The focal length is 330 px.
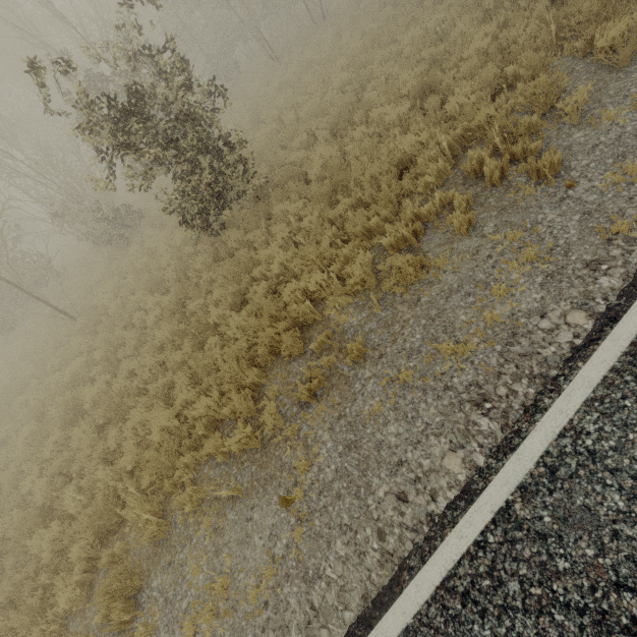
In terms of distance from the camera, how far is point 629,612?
2126mm

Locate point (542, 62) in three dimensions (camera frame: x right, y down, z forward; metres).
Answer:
(3.88, -4.42, 5.65)

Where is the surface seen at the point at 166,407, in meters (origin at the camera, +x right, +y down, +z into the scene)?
(-3.08, 1.81, 6.58)

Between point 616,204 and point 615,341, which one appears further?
point 616,204

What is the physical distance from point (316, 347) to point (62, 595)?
5.36 m

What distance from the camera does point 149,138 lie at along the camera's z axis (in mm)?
6842

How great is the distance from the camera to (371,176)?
22.9 feet

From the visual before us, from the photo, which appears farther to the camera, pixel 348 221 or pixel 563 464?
pixel 348 221

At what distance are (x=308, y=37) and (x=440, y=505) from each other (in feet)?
74.3

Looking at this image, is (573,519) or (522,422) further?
(522,422)

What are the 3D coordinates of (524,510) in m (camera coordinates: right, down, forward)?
(1.72, 1.60, 2.71)

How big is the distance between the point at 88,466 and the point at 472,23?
13.2 m

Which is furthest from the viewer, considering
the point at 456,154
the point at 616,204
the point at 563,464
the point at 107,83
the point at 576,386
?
the point at 107,83

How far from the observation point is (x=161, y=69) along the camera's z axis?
6.84 m

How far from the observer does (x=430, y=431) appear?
142 inches

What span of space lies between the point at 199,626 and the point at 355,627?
2093mm

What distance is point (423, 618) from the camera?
2.68 m

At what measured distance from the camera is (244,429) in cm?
447

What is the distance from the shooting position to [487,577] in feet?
8.54

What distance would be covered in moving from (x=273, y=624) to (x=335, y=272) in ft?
16.0

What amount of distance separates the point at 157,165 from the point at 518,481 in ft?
27.5

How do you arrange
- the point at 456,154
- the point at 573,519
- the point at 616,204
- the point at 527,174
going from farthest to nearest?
the point at 456,154
the point at 527,174
the point at 616,204
the point at 573,519

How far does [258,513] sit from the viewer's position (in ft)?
13.8
